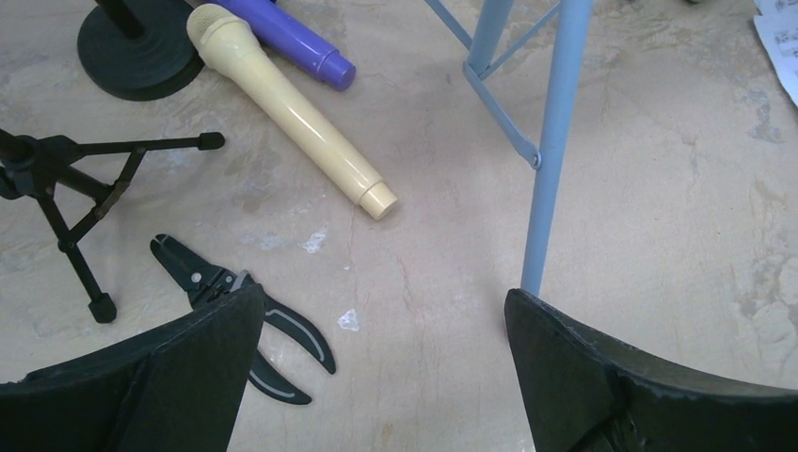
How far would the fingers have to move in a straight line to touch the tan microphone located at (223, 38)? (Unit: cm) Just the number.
29.1

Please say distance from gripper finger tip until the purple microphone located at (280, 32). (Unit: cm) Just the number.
29.7

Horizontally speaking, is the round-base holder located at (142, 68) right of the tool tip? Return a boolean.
False

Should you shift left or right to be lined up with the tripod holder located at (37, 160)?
left

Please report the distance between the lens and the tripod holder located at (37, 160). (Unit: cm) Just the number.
24.4

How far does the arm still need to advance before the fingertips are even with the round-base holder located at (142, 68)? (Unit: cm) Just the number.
25.6

